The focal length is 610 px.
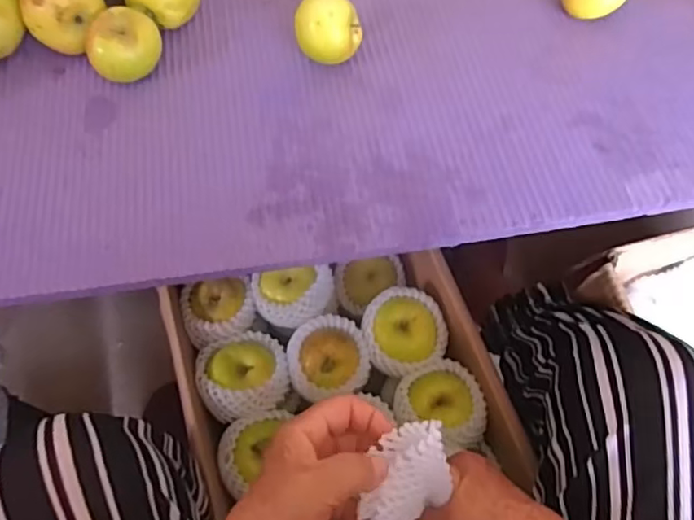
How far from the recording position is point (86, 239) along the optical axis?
425 millimetres

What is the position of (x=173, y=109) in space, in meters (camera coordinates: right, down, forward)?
(-0.140, -0.122, 0.482)

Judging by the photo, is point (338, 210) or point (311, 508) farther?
point (338, 210)

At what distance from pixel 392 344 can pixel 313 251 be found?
203mm

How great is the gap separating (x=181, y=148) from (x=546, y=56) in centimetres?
30.9

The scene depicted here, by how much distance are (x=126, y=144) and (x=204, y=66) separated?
0.096 meters

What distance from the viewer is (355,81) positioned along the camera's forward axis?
490mm

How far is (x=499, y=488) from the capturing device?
40.4 centimetres

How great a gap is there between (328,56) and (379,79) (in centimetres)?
4.7

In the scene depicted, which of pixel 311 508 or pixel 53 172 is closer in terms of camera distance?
pixel 311 508

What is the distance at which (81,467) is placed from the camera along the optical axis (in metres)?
0.345

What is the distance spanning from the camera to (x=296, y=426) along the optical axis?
36.3 cm

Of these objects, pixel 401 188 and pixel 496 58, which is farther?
pixel 496 58

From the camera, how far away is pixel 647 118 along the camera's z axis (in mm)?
478

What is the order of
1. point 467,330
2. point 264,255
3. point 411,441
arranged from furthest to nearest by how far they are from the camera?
point 467,330 → point 264,255 → point 411,441

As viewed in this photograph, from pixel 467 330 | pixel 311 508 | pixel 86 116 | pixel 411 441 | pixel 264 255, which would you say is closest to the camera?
pixel 311 508

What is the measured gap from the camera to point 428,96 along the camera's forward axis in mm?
481

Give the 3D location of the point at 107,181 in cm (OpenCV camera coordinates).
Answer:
(-17.9, -6.0, 44.8)

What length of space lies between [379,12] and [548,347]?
32.7 cm

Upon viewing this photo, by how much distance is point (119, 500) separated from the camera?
1.136ft

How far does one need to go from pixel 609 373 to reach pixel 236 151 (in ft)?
1.048

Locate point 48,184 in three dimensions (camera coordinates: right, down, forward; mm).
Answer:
(-222, -57, 445)

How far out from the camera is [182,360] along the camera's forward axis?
579 mm
